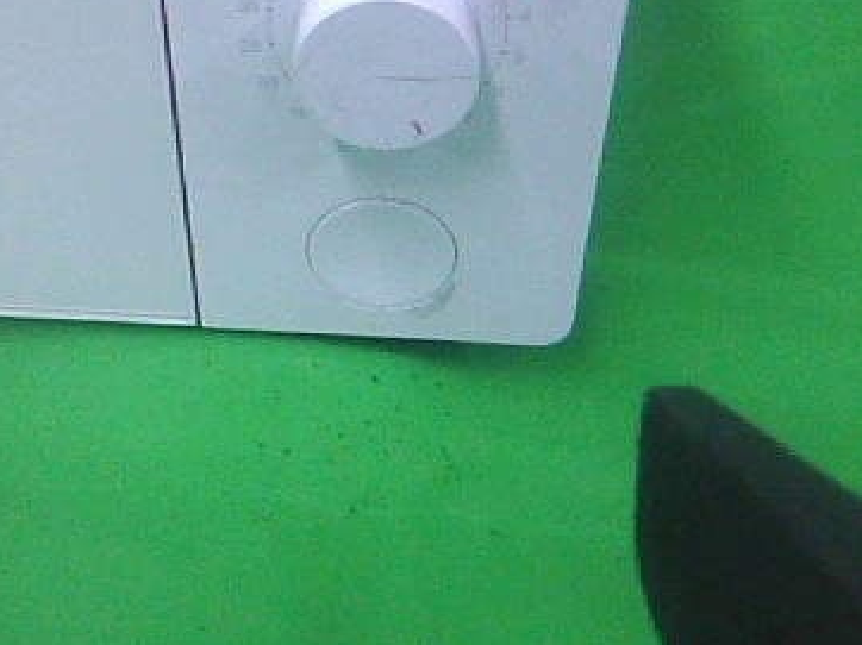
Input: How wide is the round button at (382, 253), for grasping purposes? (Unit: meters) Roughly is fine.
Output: approximately 0.03 meters
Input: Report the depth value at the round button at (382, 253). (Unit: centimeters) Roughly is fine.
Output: approximately 28 centimeters
